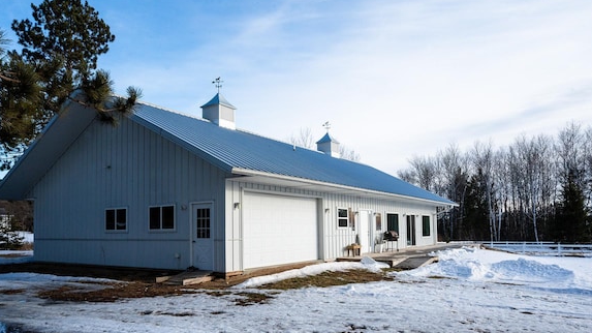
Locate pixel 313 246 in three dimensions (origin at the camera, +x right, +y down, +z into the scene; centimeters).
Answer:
(59, 270, 1595)

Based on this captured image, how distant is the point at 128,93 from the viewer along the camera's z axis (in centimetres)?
951

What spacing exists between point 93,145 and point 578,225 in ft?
94.6

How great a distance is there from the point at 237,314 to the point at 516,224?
40854mm

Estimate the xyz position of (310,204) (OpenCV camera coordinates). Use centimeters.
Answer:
(49, 127, 1595)

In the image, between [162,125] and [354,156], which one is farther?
[354,156]

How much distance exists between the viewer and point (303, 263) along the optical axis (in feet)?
49.6

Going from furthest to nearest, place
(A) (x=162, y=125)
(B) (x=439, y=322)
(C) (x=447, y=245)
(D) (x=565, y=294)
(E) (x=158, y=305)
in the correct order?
(C) (x=447, y=245)
(A) (x=162, y=125)
(D) (x=565, y=294)
(E) (x=158, y=305)
(B) (x=439, y=322)

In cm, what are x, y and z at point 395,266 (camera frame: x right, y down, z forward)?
(342, 344, 1634)

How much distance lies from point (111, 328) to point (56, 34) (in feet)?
73.8

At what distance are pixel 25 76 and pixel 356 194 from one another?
13645 mm

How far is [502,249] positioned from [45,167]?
24.5m

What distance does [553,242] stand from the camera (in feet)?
103

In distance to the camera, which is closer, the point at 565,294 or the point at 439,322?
the point at 439,322

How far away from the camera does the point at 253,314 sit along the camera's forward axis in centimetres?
779

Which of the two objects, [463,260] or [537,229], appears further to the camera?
[537,229]

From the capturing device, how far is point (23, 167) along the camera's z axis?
626 inches

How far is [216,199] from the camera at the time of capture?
40.5 feet

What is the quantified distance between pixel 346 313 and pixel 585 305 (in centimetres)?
501

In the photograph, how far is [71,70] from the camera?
8170mm

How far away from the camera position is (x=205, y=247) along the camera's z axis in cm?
1260

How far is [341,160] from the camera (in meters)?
25.5

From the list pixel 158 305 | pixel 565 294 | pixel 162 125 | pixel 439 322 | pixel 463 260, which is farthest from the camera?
pixel 463 260
